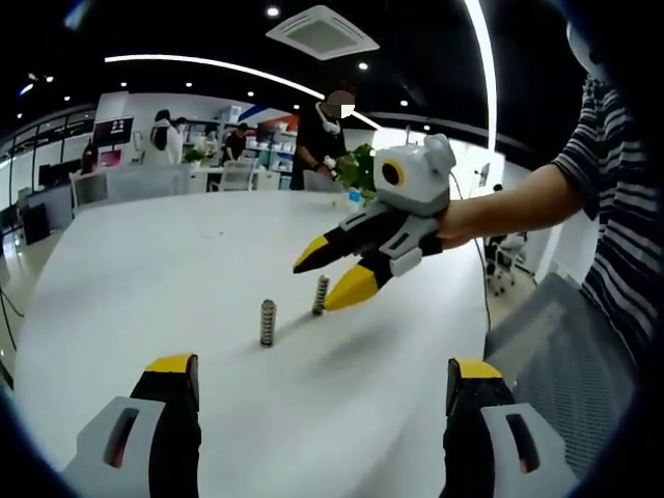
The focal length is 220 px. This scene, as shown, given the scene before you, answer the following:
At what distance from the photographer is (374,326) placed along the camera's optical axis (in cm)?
29.0

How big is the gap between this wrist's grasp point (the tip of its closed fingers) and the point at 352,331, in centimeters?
16.5

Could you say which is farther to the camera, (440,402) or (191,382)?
(440,402)

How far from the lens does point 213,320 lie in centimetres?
23.7

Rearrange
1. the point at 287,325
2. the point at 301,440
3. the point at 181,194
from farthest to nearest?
the point at 181,194 → the point at 287,325 → the point at 301,440

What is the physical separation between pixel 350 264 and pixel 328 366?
0.28 meters

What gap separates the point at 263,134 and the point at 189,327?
423.1cm

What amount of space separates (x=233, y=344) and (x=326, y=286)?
0.13 metres

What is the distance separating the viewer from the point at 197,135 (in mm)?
3570

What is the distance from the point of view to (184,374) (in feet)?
0.22

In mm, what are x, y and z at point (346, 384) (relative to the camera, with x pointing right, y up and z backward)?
(18, -129, -195)

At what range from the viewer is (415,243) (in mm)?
189

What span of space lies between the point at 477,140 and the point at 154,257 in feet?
18.47

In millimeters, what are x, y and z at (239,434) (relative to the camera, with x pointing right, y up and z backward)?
(-71, -142, -122)

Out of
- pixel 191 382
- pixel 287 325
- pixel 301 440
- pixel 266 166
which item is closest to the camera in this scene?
pixel 191 382

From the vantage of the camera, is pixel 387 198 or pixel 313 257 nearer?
pixel 313 257

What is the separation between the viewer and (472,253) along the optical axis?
2.682 feet

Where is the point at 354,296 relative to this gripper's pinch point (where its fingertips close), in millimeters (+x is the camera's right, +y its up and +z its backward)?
(19, 25, -68)

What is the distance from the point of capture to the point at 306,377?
0.642 ft

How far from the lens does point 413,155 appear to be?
0.17 meters

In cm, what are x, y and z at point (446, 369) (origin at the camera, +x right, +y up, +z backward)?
(15.2, -14.4, -22.3)

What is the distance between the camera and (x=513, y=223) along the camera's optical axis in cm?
20.1

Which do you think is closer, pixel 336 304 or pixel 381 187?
pixel 336 304

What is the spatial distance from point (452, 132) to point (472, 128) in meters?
0.56

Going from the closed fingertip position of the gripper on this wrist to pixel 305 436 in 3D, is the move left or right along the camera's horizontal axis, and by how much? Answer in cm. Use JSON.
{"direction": "left", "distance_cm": 2.2}

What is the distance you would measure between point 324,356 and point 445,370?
0.513ft

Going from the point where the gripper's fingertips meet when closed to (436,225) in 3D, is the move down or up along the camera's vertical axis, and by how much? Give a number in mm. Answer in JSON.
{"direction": "up", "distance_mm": 90}
